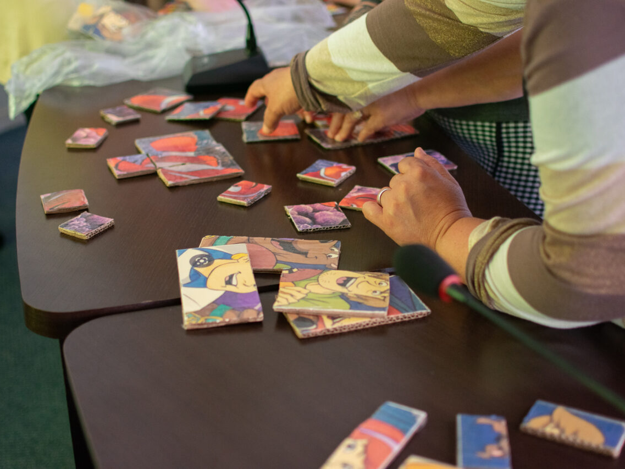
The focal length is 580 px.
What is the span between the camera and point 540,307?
60 cm

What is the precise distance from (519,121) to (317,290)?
0.78m

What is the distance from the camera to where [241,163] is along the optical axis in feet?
3.53

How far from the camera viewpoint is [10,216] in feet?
7.95

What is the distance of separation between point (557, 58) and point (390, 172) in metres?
0.54

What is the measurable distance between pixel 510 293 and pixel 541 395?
0.36 ft

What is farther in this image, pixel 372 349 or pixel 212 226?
pixel 212 226

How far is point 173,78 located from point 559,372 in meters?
1.26

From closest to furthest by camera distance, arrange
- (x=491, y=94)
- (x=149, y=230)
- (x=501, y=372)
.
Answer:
(x=501, y=372) < (x=149, y=230) < (x=491, y=94)

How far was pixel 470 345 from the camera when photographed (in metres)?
0.64

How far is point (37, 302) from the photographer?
683 mm

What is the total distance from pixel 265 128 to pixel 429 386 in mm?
741

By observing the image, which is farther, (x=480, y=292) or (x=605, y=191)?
(x=480, y=292)

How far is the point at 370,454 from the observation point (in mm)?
485

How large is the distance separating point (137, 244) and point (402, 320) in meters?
0.39

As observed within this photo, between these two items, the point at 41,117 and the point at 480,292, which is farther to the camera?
the point at 41,117

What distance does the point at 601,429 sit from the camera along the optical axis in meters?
0.52

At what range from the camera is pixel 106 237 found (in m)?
0.83

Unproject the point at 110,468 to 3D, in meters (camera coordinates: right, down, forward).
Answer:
(-0.17, 0.19, 0.48)

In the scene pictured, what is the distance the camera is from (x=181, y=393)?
1.83ft

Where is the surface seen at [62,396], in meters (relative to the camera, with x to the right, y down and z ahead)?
(-0.69, 0.45, 1.60)

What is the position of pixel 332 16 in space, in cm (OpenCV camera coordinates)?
(7, -78, 207)

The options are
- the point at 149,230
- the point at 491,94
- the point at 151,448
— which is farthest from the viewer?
the point at 491,94
